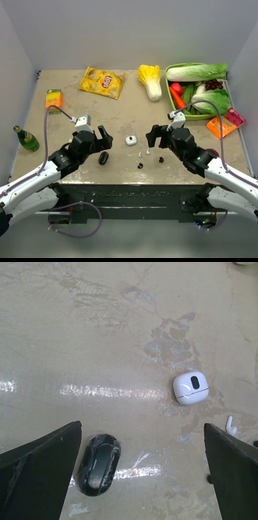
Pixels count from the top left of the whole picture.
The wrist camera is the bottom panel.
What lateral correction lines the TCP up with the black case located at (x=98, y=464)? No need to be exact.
5 centimetres to the left.
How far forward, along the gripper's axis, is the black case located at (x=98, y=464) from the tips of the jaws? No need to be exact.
Roughly 1 centimetre.
